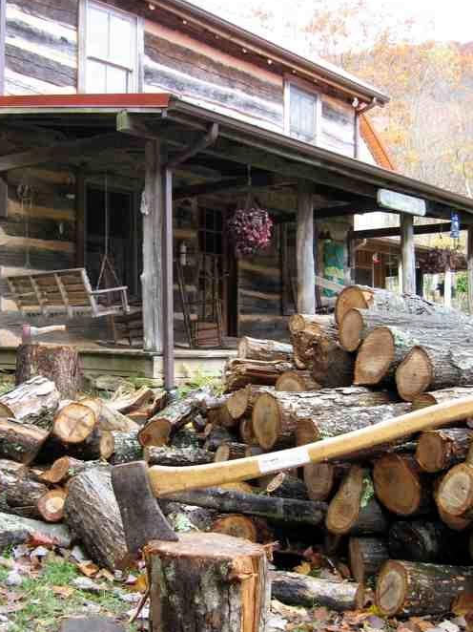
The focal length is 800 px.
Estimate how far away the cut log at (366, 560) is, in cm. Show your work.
Endpoints: (364, 536), (364, 584)
Actual size ≈ 26.6 cm
Size in the image = 584 − 536 = 48 px
Depth = focal length × actual size / size in the image = 800 × 26.6 / 48 = 443.3 cm
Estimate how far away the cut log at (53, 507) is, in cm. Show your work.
Endpoints: (53, 488), (53, 523)
Actual size ≈ 21.1 cm
Size in the image = 523 − 488 = 35 px
Depth = focal length × actual size / size in the image = 800 × 21.1 / 35 = 482.3 cm
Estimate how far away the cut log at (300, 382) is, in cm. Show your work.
Endpoints: (274, 385), (320, 385)
Actual size ≈ 30.9 cm
Size in the image = 320 − 274 = 46 px
Depth = focal length × actual size / size in the image = 800 × 30.9 / 46 = 537.4 cm
